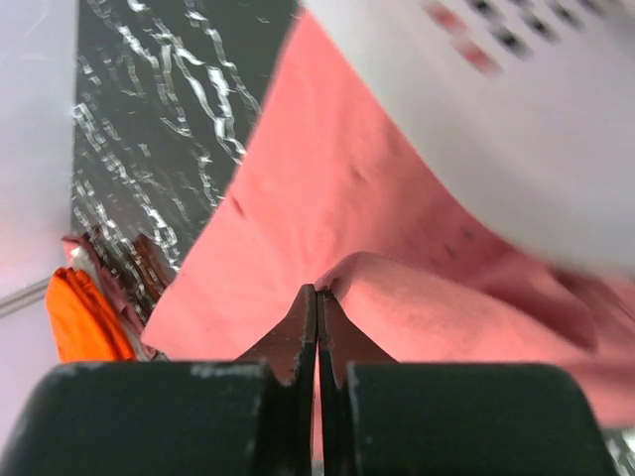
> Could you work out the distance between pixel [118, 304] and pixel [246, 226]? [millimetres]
About 453 mm.
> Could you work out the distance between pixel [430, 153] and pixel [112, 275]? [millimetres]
About 699 mm.
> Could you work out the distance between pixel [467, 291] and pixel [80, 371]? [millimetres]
About 194 mm.
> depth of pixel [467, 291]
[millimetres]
About 202 mm.
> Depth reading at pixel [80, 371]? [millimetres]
About 34 mm.
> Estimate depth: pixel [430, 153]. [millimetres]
About 77 mm.
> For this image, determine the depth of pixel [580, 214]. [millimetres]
About 65 mm.
